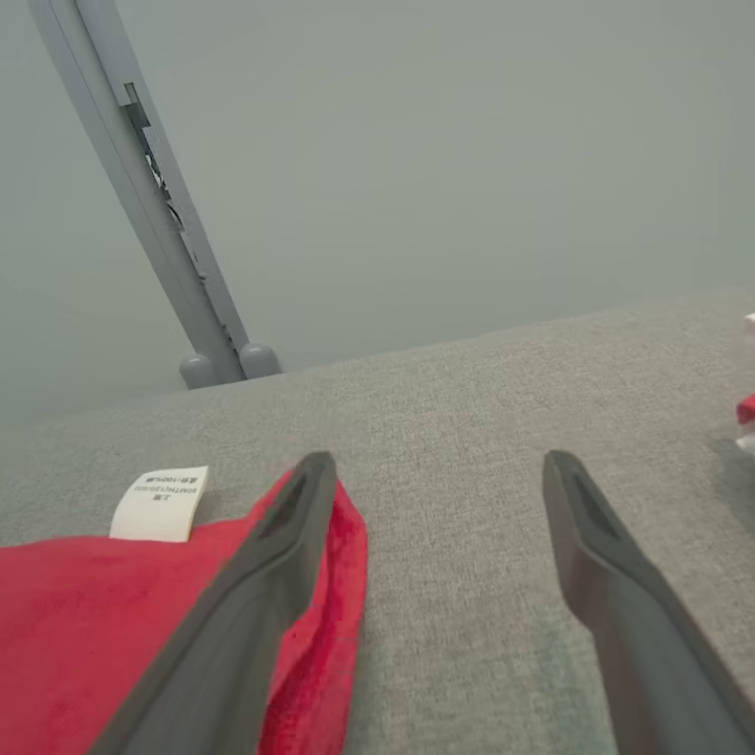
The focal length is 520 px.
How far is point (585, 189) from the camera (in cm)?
51.2
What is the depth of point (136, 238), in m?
0.505
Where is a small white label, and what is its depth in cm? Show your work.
Location: (152, 517)
Opposite edges: (120, 500), (198, 504)
Size in pixels = √((198 - 120)² + (504 - 500)²) = 78 px
True size ≈ 2.7 cm
Distance = focal length · true size / size in pixels = 520 · 2.7 / 78 = 18.0 cm
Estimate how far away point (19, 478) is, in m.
0.229
